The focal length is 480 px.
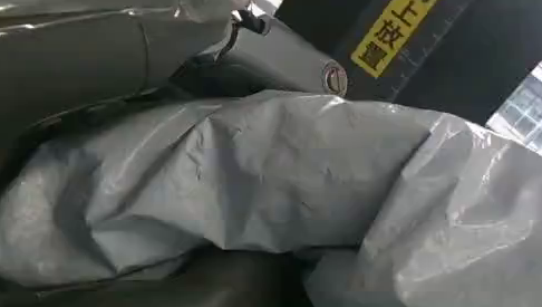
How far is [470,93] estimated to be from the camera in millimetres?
241

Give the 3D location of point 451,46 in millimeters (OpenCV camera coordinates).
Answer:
(93, -55, 243)

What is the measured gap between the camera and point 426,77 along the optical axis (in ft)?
0.827

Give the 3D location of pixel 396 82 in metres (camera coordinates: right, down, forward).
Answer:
(0.069, -0.039, 0.260)

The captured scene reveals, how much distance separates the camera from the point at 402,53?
25.6 centimetres

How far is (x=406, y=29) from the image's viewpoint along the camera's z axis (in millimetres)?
254

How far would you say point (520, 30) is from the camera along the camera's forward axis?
0.227m

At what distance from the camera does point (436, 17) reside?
0.246m

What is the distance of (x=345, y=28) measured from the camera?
27.0 centimetres

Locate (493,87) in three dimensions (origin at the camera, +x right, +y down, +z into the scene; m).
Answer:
(0.113, -0.033, 0.235)

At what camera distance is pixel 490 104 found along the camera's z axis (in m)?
0.237

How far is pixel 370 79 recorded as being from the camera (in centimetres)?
26.7
